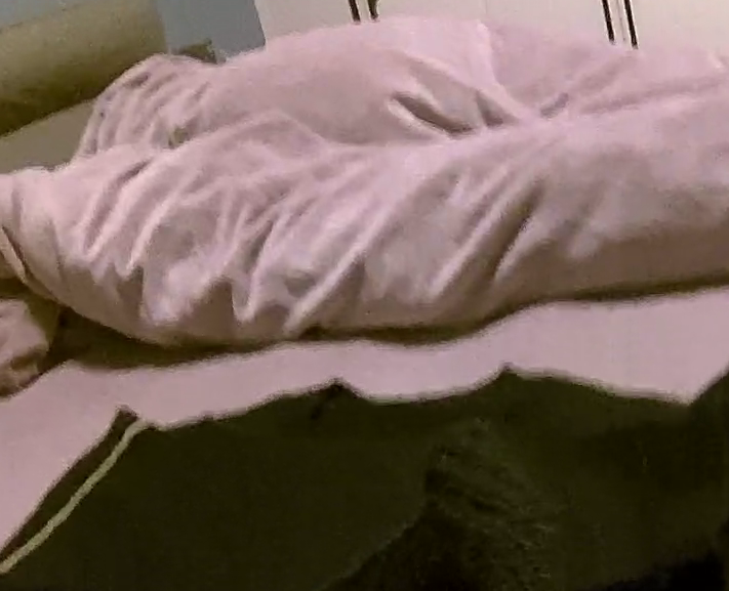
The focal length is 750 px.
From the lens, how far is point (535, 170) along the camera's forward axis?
60.1 cm

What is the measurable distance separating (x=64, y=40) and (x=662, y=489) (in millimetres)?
1793

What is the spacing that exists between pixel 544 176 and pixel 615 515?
1.159 feet

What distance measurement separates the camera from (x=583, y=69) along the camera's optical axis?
3.527 feet

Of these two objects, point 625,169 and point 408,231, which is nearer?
point 625,169

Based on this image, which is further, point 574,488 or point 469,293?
point 469,293

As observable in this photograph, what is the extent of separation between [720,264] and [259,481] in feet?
1.222

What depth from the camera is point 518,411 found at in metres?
0.440

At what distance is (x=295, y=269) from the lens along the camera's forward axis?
2.281ft

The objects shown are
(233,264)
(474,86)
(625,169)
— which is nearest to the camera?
(625,169)

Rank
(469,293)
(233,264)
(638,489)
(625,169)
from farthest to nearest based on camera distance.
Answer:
(233,264) > (469,293) > (625,169) > (638,489)

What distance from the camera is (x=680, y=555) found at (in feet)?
0.836

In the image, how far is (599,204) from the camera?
568 mm

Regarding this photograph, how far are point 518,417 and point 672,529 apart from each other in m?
0.166

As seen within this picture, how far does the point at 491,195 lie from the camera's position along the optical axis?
615mm

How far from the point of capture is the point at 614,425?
0.359 meters

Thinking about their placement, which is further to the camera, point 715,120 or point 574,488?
point 715,120

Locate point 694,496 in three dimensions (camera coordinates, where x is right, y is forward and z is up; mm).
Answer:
(133, 282, -80)

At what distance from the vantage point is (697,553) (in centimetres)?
25.2

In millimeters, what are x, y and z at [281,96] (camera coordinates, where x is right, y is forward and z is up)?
(-117, 1002, 266)

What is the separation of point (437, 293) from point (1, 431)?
494 millimetres

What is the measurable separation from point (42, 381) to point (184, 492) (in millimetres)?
493

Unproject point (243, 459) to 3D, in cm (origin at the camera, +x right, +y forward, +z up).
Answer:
(-8.0, 48.6, -10.3)
